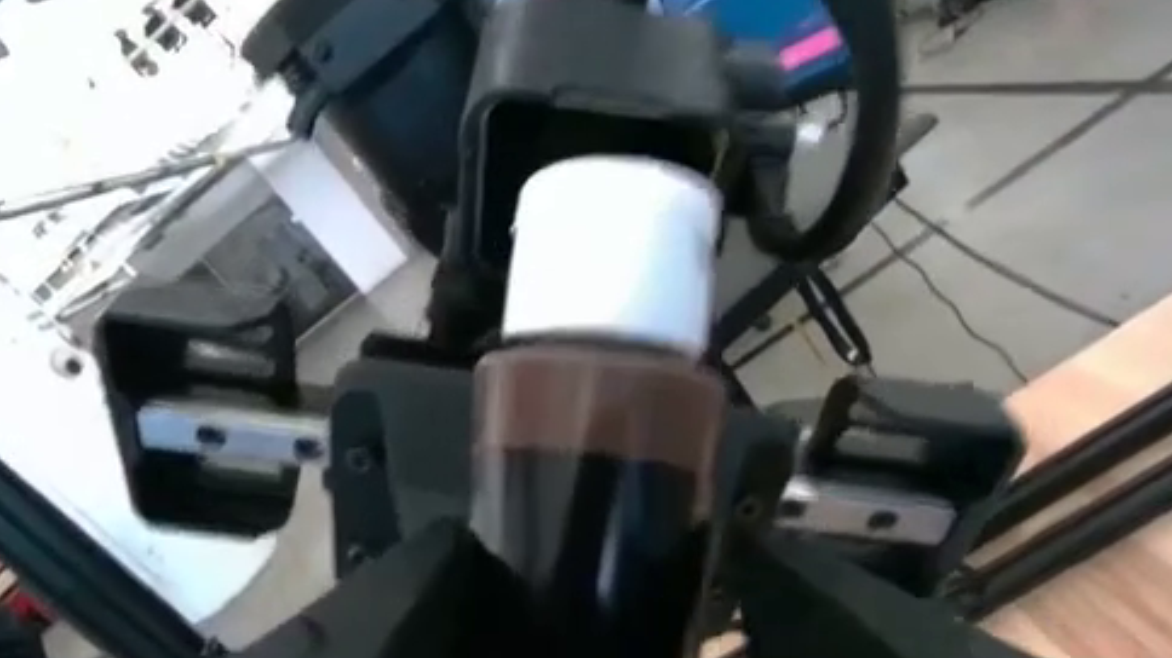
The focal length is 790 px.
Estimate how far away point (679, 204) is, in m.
0.10
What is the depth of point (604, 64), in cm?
13.2
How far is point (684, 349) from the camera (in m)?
0.10
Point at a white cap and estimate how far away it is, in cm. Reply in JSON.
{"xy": [616, 211], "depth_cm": 9.7}
